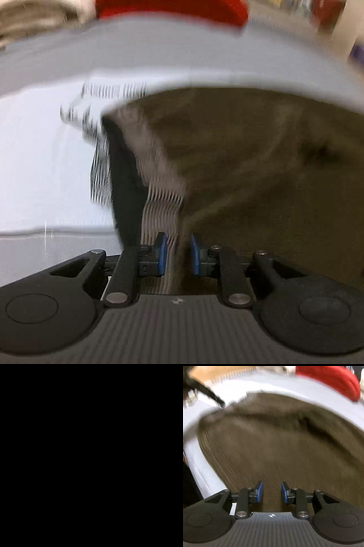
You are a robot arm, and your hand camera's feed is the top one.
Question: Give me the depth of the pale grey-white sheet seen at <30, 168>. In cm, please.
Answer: 24.7

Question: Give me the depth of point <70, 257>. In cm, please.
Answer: 19.6

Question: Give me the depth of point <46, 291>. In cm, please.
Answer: 6.0

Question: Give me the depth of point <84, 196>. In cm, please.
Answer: 23.7

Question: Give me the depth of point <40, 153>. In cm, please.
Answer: 26.2

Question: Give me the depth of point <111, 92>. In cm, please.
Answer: 34.3

